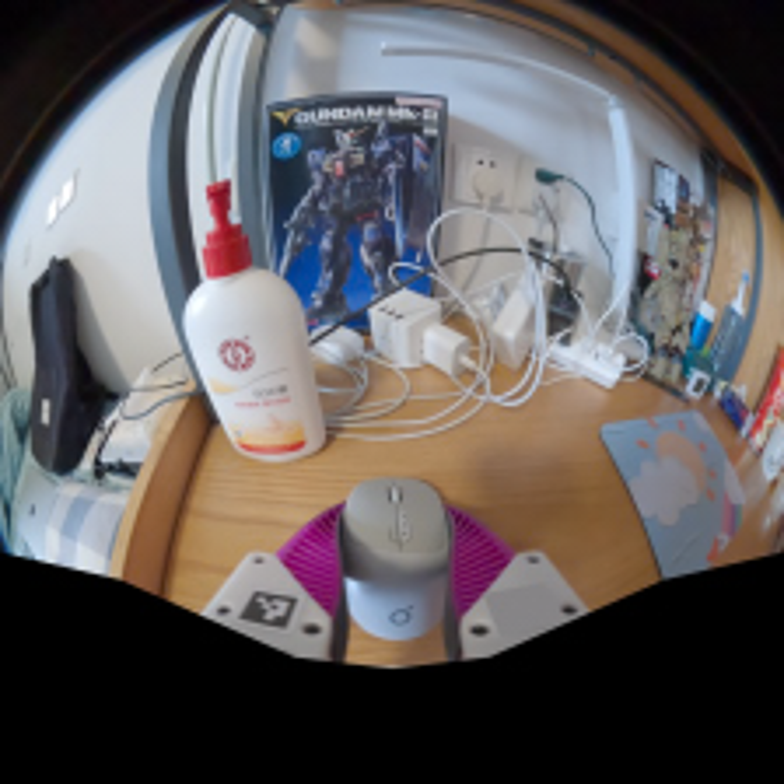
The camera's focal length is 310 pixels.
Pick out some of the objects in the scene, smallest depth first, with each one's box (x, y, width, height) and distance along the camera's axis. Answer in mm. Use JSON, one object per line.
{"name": "white pump bottle", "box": [182, 182, 144, 280], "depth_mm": 156}
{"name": "Gundam model box", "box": [266, 94, 182, 235], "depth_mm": 258}
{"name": "white power adapter", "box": [490, 276, 46, 95], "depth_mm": 274}
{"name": "white power adapter", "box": [424, 322, 45, 56], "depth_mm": 294}
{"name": "white power strip", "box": [550, 343, 76, 45], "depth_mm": 296}
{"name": "white power adapter", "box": [368, 290, 73, 78], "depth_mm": 298}
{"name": "white wall socket", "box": [452, 144, 66, 66], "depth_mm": 303}
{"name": "white power adapter", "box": [312, 326, 52, 38], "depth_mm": 333}

